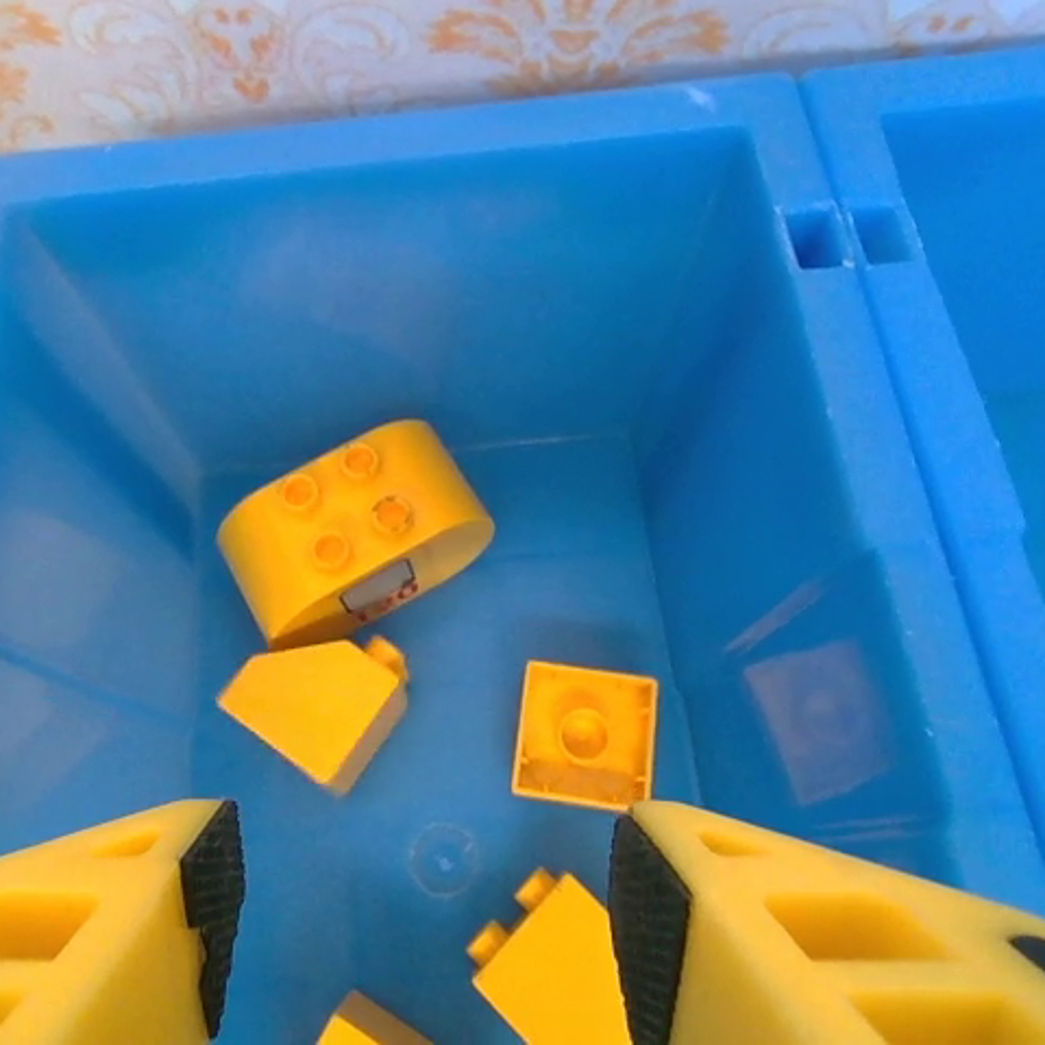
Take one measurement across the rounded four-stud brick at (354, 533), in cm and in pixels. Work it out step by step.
Real size ≈ 6.0 cm
Edge pixels: (242, 594), (460, 477)
Size in pixels = √((460 - 242)² + (594 - 477)²) = 247 px
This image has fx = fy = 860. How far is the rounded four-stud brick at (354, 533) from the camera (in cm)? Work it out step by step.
Distance from the camera = focal length · real size / size in pixels = 860 · 6.0 / 247 = 20.9 cm
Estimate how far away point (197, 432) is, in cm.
22.1
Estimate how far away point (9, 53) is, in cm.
19.4
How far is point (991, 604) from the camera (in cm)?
11.3
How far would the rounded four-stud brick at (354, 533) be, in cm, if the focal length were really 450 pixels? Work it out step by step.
Distance from the camera = focal length · real size / size in pixels = 450 · 6.0 / 247 = 10.9 cm
